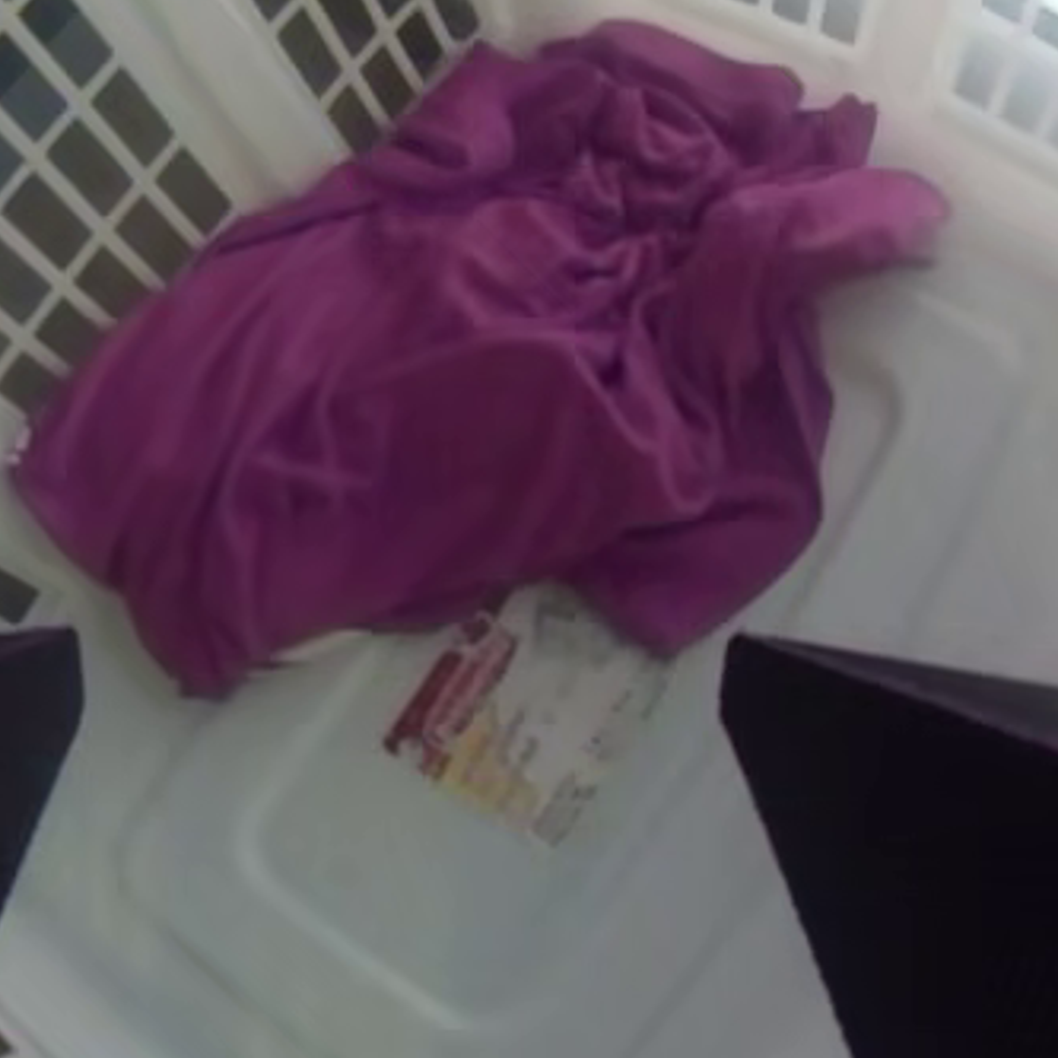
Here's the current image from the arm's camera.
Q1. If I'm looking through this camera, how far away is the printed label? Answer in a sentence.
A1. The camera is 0.309 m from the printed label.

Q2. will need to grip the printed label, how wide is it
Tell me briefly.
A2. 0.063 m, roughly.

